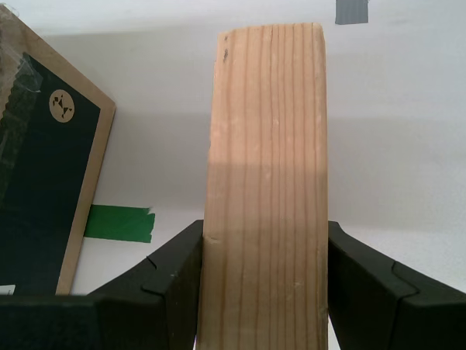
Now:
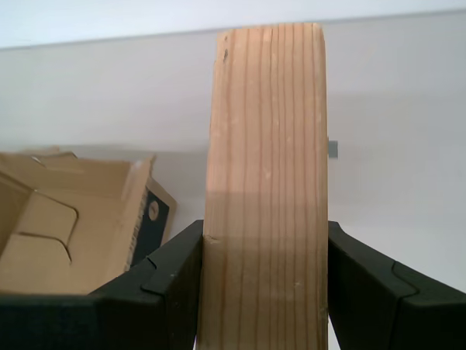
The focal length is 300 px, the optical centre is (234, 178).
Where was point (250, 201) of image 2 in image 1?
moved
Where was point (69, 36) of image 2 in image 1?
out of view
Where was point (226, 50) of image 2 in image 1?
moved
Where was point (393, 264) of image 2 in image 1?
on the gripper
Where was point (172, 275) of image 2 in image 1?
on the gripper
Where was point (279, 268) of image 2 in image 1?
moved
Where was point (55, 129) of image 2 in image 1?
out of view
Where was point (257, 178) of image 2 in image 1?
moved
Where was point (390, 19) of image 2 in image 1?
out of view
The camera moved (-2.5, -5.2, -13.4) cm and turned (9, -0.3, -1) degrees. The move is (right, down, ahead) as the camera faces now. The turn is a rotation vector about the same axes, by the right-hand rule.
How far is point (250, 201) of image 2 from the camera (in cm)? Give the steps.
Match in image 1: it moved, so can't triangulate
Depth by eye ≈ 8.8 cm
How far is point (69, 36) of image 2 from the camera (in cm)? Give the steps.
Match in image 1: out of view, so can't triangulate
Depth by eye ≈ 56.6 cm
